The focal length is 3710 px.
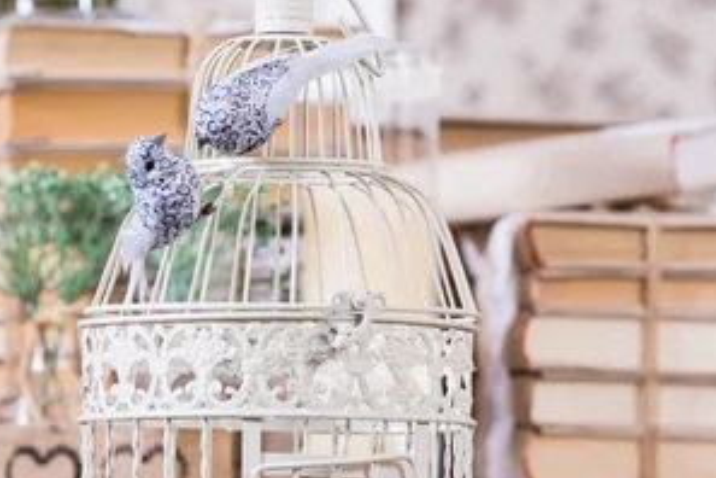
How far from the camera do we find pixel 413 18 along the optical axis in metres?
5.18

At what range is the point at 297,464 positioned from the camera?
2.06 meters

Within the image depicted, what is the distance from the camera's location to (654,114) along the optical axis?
5.11 m

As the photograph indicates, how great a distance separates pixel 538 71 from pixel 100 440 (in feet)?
8.44

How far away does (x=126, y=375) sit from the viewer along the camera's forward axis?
86.6 inches

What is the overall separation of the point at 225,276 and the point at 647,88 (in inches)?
95.0

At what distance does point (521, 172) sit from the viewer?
3166 millimetres

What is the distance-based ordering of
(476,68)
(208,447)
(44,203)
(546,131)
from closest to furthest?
(208,447) → (44,203) → (546,131) → (476,68)

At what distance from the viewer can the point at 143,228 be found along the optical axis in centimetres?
217

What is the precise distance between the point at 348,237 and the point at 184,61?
297mm

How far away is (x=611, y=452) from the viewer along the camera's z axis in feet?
9.88

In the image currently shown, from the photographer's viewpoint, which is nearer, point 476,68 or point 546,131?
point 546,131

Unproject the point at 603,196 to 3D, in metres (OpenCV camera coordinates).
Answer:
(0.20, -0.04, 3.09)

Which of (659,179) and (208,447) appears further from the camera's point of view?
(659,179)

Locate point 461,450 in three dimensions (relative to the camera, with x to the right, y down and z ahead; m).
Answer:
(0.06, 0.13, 2.25)

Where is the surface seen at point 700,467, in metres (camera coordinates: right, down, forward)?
(0.28, 0.19, 3.03)

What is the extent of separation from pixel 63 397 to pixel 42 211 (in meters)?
0.16

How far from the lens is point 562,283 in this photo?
9.89 ft

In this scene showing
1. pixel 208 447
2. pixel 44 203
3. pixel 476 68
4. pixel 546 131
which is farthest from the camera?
pixel 476 68

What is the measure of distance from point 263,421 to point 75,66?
0.89m

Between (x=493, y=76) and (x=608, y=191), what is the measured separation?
2099mm

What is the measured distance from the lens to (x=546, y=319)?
300 cm

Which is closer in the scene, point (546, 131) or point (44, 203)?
point (44, 203)
